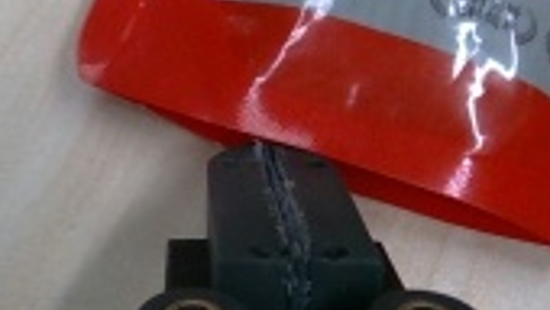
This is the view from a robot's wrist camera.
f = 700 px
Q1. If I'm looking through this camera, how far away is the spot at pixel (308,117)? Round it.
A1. 0.10 metres

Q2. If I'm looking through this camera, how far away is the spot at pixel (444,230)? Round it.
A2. 0.12 metres

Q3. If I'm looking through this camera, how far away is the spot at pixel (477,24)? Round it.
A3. 0.11 metres

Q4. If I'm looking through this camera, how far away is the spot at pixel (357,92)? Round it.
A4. 0.11 metres

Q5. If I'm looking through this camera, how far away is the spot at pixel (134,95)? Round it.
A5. 0.11 metres

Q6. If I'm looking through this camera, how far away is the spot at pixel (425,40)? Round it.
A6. 0.11 metres

